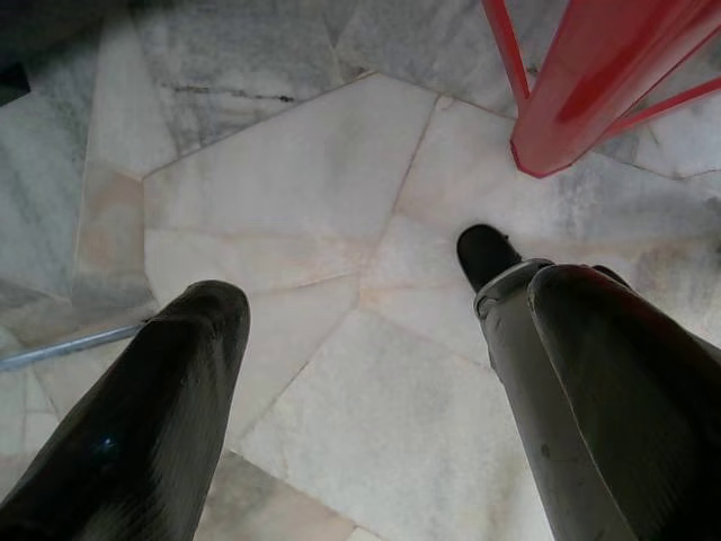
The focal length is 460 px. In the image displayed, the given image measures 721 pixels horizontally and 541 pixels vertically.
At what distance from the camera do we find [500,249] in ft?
1.93

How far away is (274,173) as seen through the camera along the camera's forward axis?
677 mm

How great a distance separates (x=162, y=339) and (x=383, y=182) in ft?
1.94

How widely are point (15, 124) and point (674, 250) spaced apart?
41.42 inches

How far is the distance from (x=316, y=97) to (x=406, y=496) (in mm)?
604

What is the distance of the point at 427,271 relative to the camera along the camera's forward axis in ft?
2.12

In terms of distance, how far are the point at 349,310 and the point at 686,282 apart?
1.473 ft

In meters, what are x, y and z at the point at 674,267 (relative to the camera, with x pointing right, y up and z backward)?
(0.397, 0.002, -0.592)

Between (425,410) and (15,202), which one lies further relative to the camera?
(15,202)

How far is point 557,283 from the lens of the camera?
0.09m

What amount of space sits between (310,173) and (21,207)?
1.820 ft

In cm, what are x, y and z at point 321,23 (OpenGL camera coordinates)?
(-6.3, 34.2, -63.3)

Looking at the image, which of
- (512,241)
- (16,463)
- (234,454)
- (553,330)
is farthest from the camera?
(16,463)

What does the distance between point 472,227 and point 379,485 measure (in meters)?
0.41

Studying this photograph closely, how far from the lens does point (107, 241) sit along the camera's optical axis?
0.77m

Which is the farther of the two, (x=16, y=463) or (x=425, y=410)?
(x=16, y=463)

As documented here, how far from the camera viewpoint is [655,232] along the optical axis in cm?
59.1

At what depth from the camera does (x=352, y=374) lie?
68.7 centimetres

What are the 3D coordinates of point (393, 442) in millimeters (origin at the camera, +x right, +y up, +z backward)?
(40, -259, -685)

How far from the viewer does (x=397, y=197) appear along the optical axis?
2.109 ft

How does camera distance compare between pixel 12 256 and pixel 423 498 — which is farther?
pixel 12 256

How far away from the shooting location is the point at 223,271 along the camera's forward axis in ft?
2.36

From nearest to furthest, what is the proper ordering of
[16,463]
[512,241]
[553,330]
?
[553,330], [512,241], [16,463]
